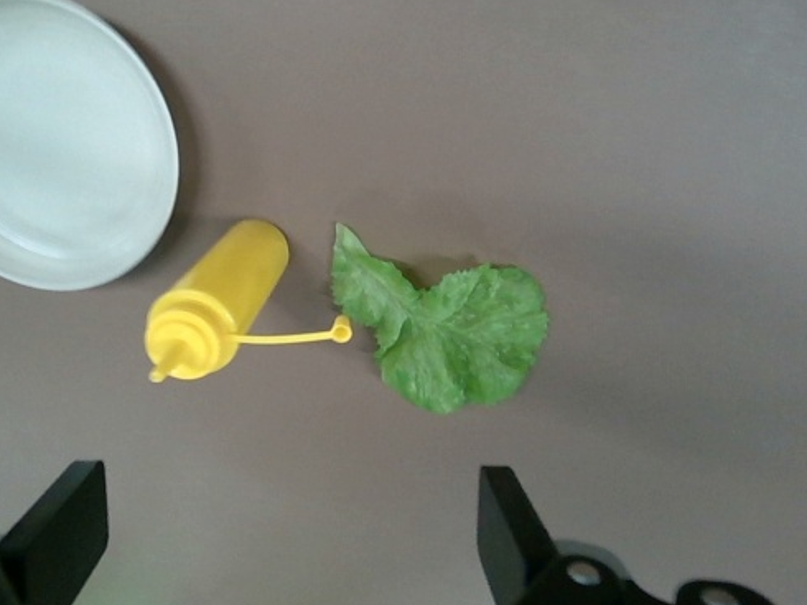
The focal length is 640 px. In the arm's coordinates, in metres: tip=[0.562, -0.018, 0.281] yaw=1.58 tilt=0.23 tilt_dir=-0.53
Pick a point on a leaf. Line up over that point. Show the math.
Leaf: at (458, 343)
Going straight down, the gripper lands at: (368, 209)
Gap right in the picture ≈ 0.062 m
Gap up in the picture ≈ -0.088 m
Picture right, in the arm's axes = (cos(yaw), sin(yaw)) = (cos(1.58), sin(1.58)) = (-0.009, 1.000)
Picture up, in the arm's axes = (-sin(yaw), cos(yaw)) = (-1.000, -0.009)
Move = gap right × picture right + gap up × picture up = 0.062 × (-0.009, 1.000) + (-0.088) × (-1.000, -0.009) = (0.087, 0.063) m
Target = tip + move = (0.562, -0.018) + (0.087, 0.063) = (0.649, 0.045) m
Length of the move = √(0.087² + 0.063²) = 0.107 m
Lined up already (within 0.02 m)? 0.107 ≥ 0.02, so no
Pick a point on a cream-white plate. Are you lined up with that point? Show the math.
Cream-white plate: at (33, 131)
Going straight down, the gripper lands at: (368, 209)
Gap right in the picture ≈ -0.231 m
Gap up in the picture ≈ 0.054 m
Picture right, in the arm's axes = (cos(yaw), sin(yaw)) = (cos(1.58), sin(1.58)) = (-0.009, 1.000)
Picture up, in the arm's axes = (-sin(yaw), cos(yaw)) = (-1.000, -0.009)
Move = gap right × picture right + gap up × picture up = -0.231 × (-0.009, 1.000) + 0.054 × (-1.000, -0.009) = (-0.052, -0.231) m
Target = tip + move = (0.562, -0.018) + (-0.052, -0.231) = (0.510, -0.249) m
Length of the move = √((-0.052)² + (-0.231)²) = 0.237 m
Lined up (within 0.02 m)? 0.237 ≥ 0.02, so no
